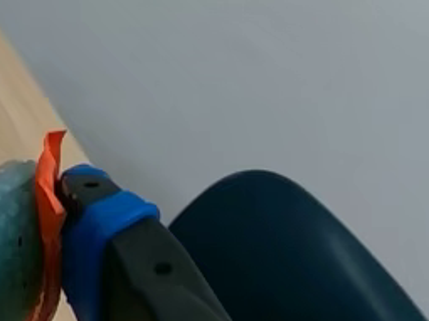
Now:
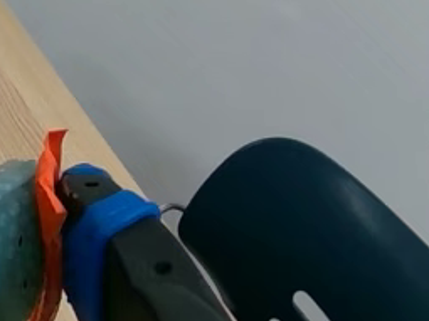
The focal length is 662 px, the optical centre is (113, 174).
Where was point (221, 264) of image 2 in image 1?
hidden
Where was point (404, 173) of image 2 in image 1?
[358, 201]
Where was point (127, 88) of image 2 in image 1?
[93, 99]
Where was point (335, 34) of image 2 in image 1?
[306, 63]
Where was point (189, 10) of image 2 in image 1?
[163, 27]
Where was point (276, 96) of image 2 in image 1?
[242, 119]
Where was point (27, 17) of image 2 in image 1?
out of view
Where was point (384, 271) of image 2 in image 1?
[360, 308]
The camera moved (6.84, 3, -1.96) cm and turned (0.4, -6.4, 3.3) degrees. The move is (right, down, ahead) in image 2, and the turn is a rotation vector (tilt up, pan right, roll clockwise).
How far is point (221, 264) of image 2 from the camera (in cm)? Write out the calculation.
Match in image 1: hidden, so can't triangulate
Depth by eye ≈ 84.0 cm
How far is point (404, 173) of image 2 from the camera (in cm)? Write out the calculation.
Match in image 1: (358, 201)
Lens distortion: small
Without the rotation = (358, 201) rotated by (-0.4, 6.4, -3.3) degrees = (447, 190)
Disparity in x = 447 - 404 = 43 px
Pixels from centre = 447 - 113 = 334 px
Depth = (focal length × move right - pixels from centre × move ahead) / disparity = (662 × 6.84 - 334 × (-1.96)) / 43 = (4528.08 - (-654.64)) / 43 = 5182.72 / 43 = 120.5 cm
